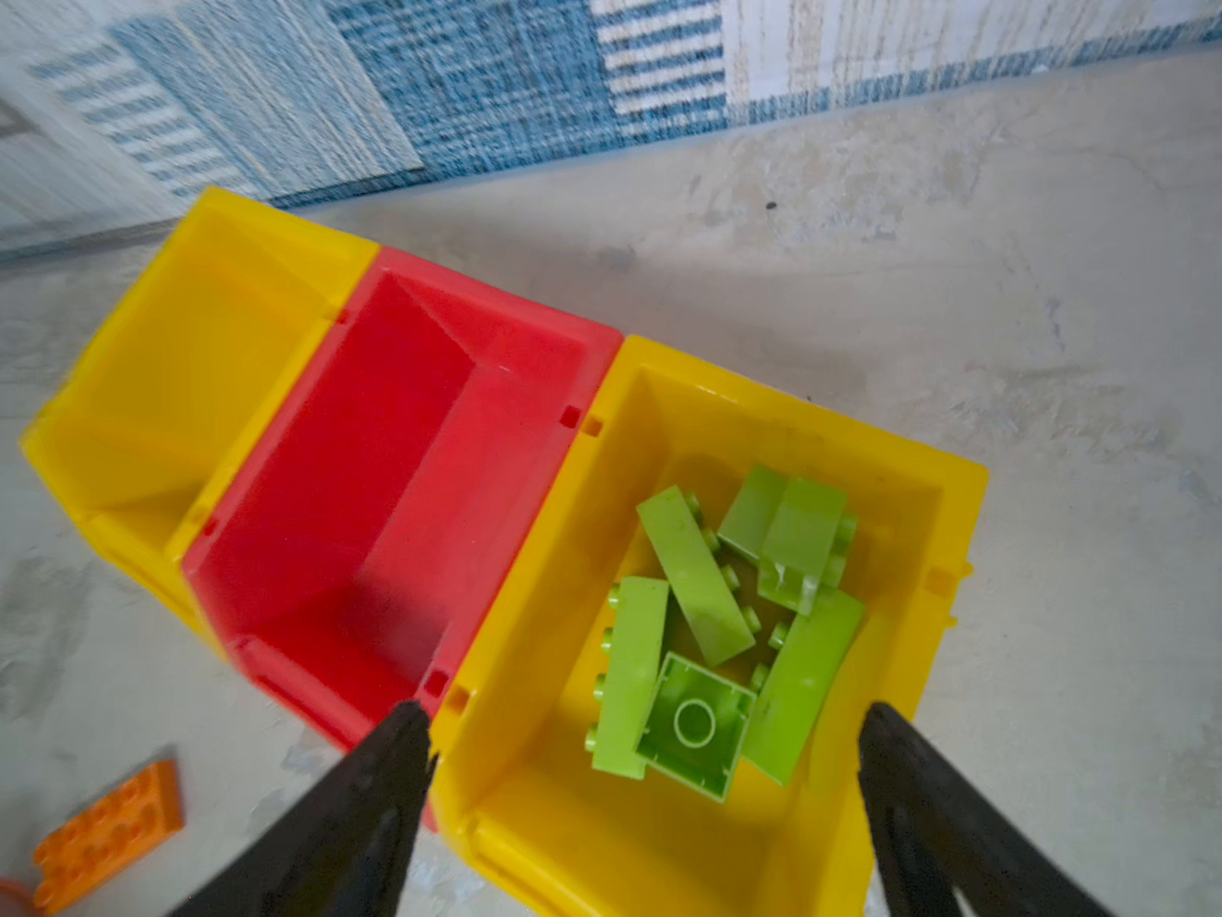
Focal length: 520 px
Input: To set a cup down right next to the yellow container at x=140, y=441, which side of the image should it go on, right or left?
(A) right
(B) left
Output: (B) left
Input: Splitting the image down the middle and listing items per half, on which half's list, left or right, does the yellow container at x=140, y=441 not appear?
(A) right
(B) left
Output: (A) right
